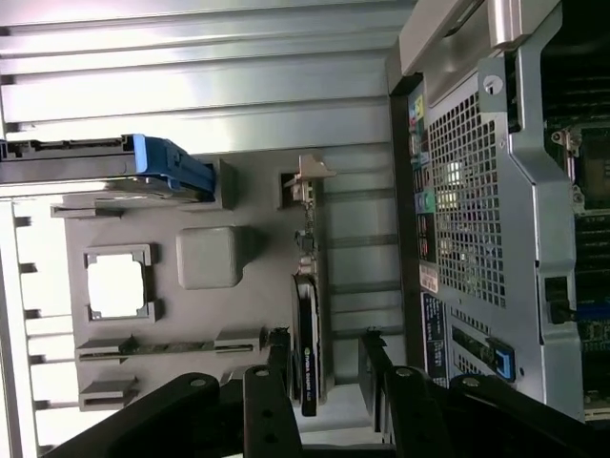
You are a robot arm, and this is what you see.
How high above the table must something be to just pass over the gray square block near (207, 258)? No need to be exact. 146 millimeters
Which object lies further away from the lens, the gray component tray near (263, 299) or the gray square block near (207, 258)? the gray component tray
